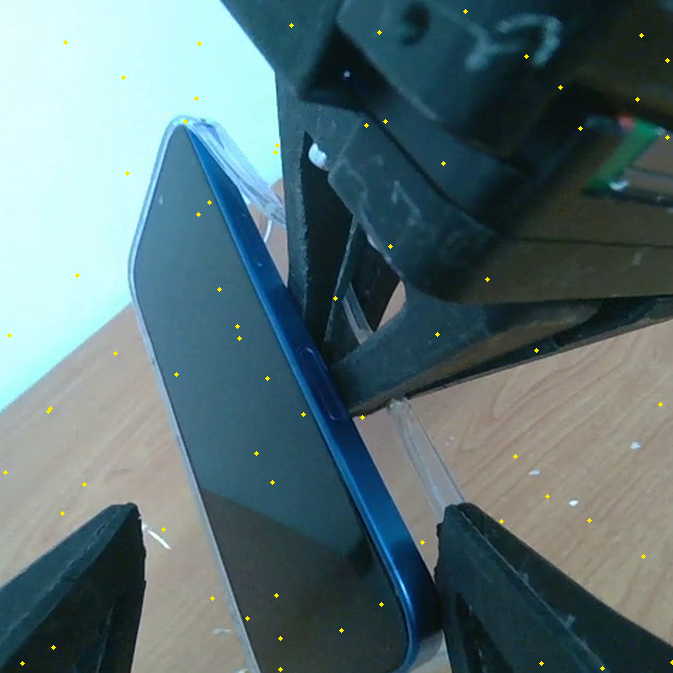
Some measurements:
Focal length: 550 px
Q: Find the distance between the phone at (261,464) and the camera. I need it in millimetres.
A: 127 millimeters
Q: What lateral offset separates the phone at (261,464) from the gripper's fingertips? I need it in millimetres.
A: left by 7 millimeters
